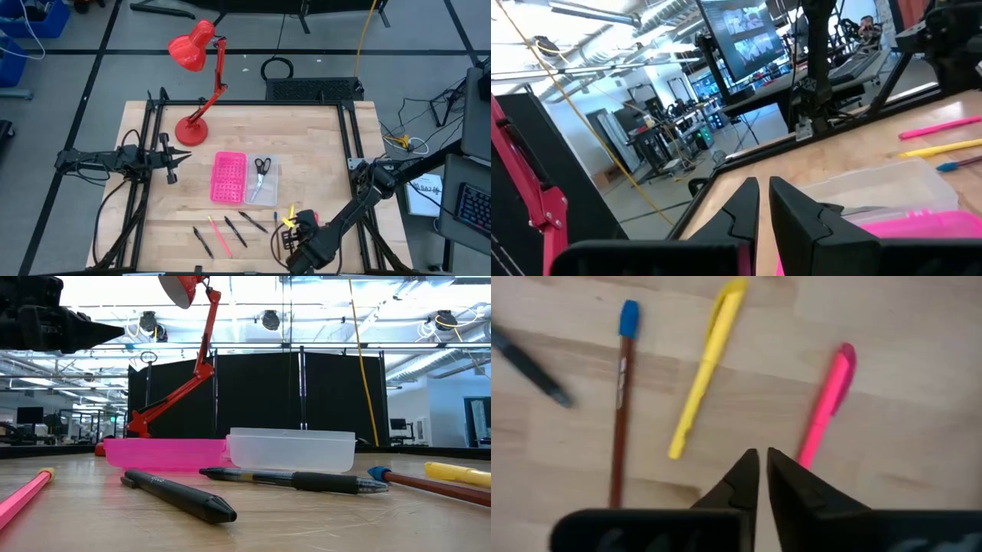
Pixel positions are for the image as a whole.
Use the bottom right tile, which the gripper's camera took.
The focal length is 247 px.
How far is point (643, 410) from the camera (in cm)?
18.3
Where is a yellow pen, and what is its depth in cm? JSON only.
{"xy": [706, 367], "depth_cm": 17.5}
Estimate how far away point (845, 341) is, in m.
0.195
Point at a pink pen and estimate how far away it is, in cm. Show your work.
Pixel: (827, 407)
Edge pixels: (816, 401), (837, 409)
Apparent span = √((837 − 816)² + (409 − 401)²) = 22 px
Real span ≈ 1.7 cm
Depth = focal length × real span / apparent span = 247 × 1.7 / 22 = 19.1 cm
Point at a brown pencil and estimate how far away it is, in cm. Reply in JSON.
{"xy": [620, 407], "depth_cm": 17.9}
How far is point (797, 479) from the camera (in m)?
0.074
